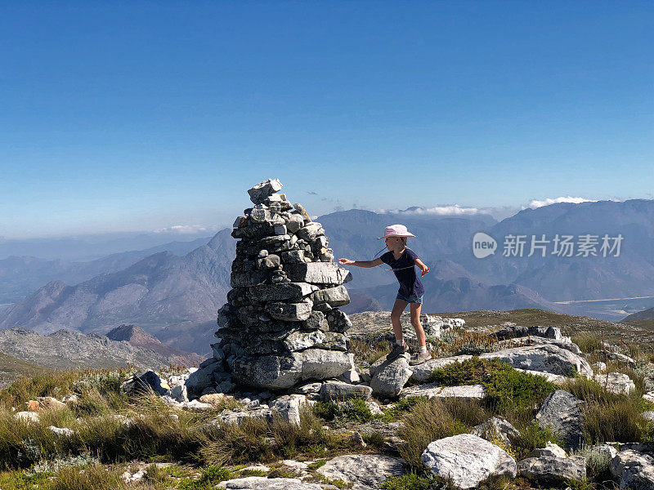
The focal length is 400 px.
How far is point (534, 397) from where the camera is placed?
842 cm

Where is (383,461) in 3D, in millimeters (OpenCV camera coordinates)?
(905, 3456, 6398)

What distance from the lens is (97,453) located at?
755 centimetres

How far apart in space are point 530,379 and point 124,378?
39.5 feet

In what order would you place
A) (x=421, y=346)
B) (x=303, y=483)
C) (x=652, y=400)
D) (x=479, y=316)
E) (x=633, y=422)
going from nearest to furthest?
(x=303, y=483)
(x=633, y=422)
(x=652, y=400)
(x=421, y=346)
(x=479, y=316)

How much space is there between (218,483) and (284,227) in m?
7.35

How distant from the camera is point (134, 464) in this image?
714cm

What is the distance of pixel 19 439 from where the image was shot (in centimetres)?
774

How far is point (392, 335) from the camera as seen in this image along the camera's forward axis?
17188 mm

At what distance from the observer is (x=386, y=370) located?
10.5 metres

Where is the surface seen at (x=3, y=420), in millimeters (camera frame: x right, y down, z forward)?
(-6525, 3555, 8109)

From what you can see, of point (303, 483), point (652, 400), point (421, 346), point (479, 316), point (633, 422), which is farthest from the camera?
point (479, 316)

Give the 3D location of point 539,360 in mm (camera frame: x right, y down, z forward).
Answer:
(5722, 3108, 10797)

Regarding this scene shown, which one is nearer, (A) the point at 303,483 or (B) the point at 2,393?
(A) the point at 303,483

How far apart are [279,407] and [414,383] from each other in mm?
4180

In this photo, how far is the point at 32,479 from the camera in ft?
21.6

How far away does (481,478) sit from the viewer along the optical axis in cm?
546

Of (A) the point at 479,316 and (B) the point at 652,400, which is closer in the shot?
(B) the point at 652,400

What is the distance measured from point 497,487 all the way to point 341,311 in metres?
7.07

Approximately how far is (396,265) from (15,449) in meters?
9.29

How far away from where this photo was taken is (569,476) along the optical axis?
5.57 m

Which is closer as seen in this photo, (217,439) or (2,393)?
(217,439)

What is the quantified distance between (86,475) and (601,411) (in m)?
8.55
